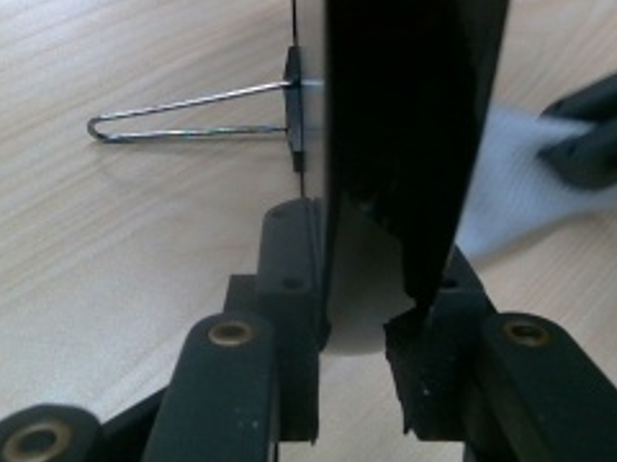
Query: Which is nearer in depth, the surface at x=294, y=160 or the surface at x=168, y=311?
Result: the surface at x=168, y=311
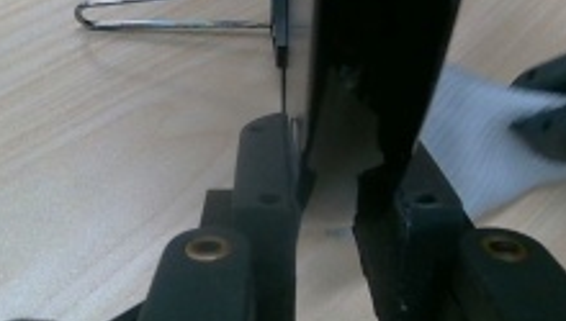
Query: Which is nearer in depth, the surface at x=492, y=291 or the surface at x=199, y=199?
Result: the surface at x=492, y=291
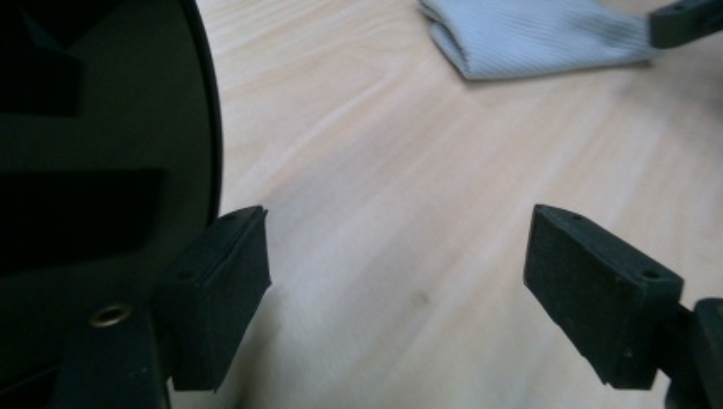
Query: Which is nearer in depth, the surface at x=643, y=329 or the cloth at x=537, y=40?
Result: the surface at x=643, y=329
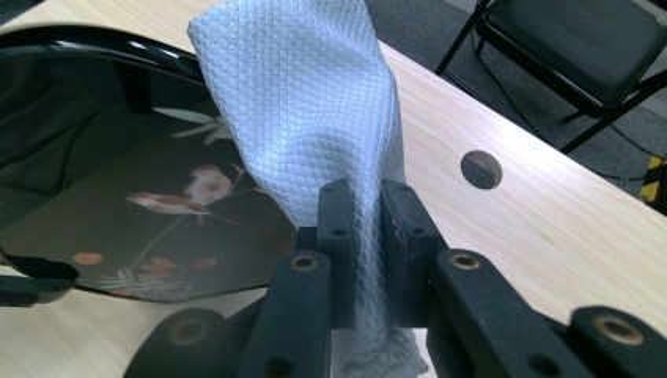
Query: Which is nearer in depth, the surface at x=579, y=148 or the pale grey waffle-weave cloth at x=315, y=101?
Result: the pale grey waffle-weave cloth at x=315, y=101
